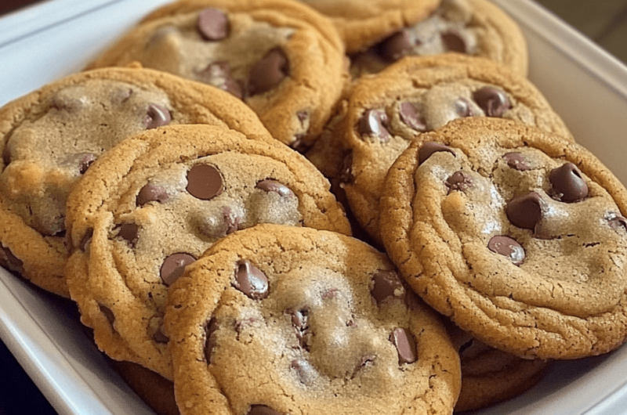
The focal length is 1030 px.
Operator: How much is the distance from the chocolate chip at column 268, row 72 to the cookie at column 174, row 223?
Robot: 70 mm
Operator: Held next to each other, which is bigger, the chocolate chip at column 268, row 72 or the cookie at column 174, row 223?
Robot: The cookie
Operator: For the chocolate chip at column 268, row 72 and the cookie at column 174, row 223, which is farther from the camera?
Robot: The chocolate chip
